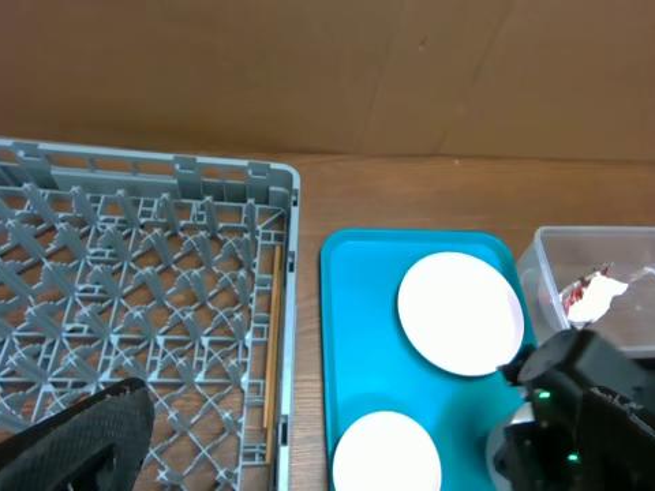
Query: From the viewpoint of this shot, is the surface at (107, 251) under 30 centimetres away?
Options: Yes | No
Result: No
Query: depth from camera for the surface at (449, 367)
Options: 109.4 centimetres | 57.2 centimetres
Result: 57.2 centimetres
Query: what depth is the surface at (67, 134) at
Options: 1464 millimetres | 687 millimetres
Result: 687 millimetres
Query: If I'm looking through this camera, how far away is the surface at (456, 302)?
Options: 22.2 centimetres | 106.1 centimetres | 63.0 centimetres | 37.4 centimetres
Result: 63.0 centimetres
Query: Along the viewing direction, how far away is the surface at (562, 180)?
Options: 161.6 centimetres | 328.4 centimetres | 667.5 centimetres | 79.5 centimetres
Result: 79.5 centimetres
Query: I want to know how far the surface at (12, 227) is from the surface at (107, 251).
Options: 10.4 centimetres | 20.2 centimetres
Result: 10.4 centimetres
